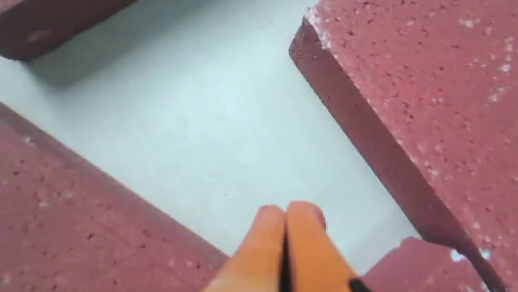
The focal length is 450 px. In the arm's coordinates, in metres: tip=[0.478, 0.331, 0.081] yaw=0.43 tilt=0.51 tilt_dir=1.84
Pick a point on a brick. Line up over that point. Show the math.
Brick: pixel (441, 56)
Going straight down, the gripper lands at: (274, 224)
Gap right in the image ≈ 0.068 m
Gap up in the image ≈ 0.068 m
Image right, in the arm's axes = (cos(yaw), sin(yaw)) = (cos(0.43), sin(0.43)) = (0.909, 0.417)
Image up, in the arm's axes = (-sin(yaw), cos(yaw)) = (-0.417, 0.909)
Move = gap right · image right + gap up · image up = 0.068 · (0.909, 0.417) + 0.068 · (-0.417, 0.909) = (0.033, 0.090) m
Goal = tip + move = (0.478, 0.331) + (0.033, 0.090) = (0.511, 0.421) m
Distance to move = √(0.033² + 0.090²) = 0.096 m
Lined up already (within 0.02 m)? 0.096 ≥ 0.02, so no
